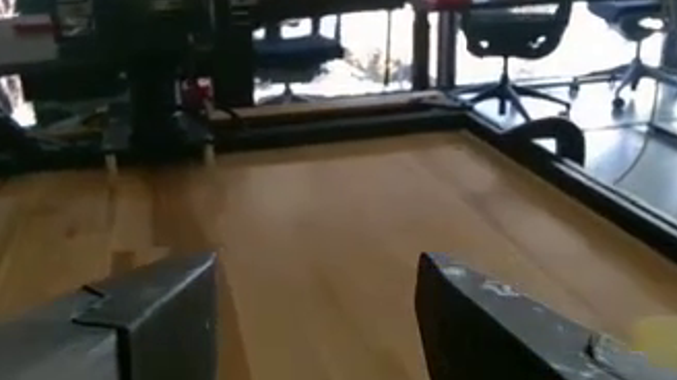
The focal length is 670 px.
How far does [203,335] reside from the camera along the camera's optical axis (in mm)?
89

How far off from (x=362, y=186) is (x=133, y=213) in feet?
0.722

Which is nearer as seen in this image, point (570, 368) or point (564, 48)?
point (570, 368)

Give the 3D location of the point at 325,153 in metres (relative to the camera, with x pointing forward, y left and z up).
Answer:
(0.752, 0.017, 0.041)

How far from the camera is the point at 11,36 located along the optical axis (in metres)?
1.167

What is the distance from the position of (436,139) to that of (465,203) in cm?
18.5

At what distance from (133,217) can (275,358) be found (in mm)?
250

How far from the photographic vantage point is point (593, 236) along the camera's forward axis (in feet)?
1.840

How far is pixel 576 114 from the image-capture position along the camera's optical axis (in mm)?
3636

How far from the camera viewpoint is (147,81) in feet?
2.342

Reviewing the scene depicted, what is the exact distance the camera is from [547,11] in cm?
323.7

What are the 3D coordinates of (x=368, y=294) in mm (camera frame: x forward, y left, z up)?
(477, -19, -72)

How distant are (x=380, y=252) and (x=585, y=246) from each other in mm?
159

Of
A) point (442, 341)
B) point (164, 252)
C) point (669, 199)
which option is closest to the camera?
point (442, 341)

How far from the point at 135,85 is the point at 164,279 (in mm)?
666

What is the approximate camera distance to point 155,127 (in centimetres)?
72.8

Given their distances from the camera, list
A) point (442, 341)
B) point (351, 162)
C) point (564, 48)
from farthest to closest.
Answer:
point (564, 48), point (351, 162), point (442, 341)

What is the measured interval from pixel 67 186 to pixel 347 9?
26.30 inches

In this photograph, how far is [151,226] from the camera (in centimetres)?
58.0

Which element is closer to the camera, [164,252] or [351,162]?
[164,252]

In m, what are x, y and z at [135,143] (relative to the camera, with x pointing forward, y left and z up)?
(0.728, 0.228, 0.052)

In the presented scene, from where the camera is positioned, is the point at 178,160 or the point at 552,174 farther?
the point at 178,160

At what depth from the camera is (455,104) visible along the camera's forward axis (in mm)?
860
